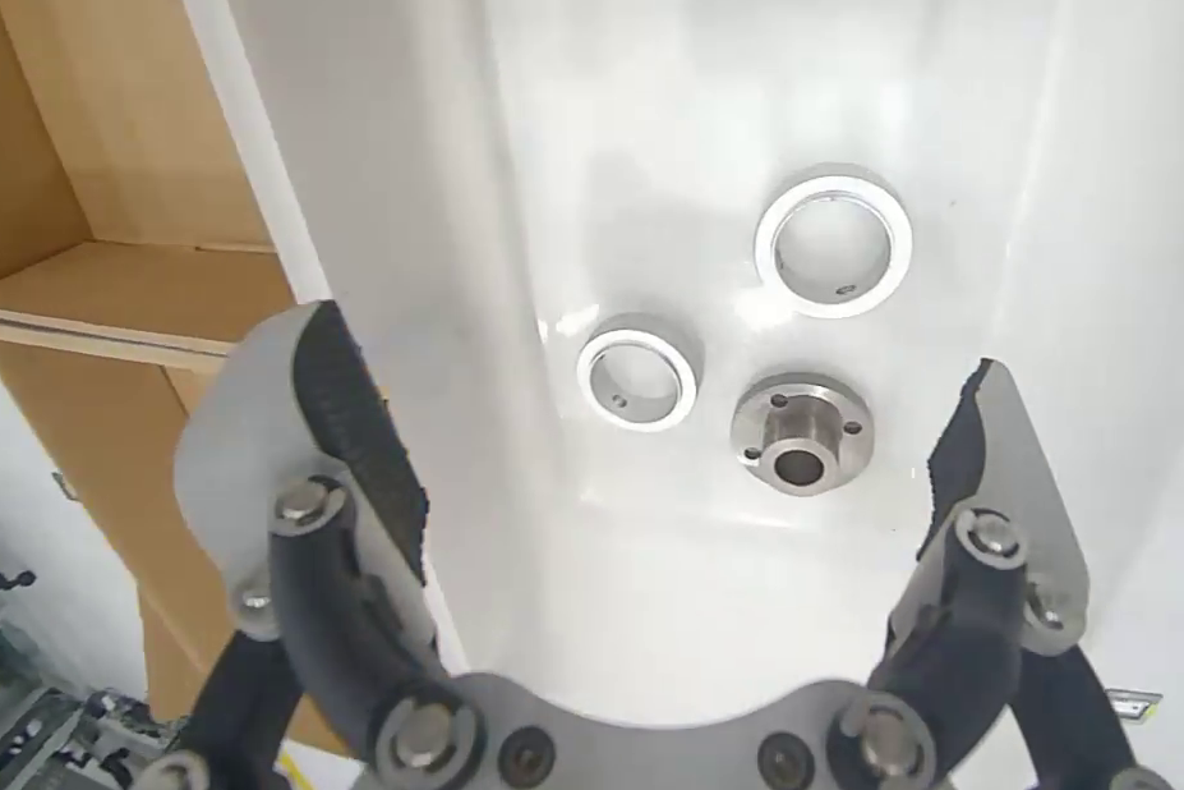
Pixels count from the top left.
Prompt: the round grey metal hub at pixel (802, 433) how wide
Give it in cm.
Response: roughly 5.5 centimetres

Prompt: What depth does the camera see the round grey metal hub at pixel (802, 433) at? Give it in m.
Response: Its depth is about 0.226 metres.

